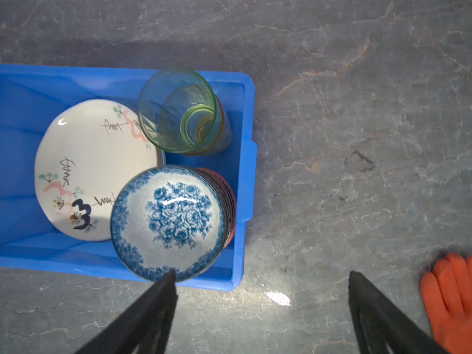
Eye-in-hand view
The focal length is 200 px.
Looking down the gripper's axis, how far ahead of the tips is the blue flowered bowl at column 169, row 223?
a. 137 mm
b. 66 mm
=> a
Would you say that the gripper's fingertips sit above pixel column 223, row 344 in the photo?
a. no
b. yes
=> b
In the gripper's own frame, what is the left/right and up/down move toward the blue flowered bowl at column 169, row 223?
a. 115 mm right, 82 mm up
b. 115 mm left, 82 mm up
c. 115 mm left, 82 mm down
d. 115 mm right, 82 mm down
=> c
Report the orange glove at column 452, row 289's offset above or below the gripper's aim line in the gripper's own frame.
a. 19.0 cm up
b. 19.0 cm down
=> b
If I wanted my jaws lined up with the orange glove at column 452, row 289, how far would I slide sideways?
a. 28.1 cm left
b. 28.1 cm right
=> b
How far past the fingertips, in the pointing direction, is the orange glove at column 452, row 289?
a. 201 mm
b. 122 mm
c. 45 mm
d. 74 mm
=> b
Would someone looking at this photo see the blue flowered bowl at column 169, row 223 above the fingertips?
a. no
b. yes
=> b
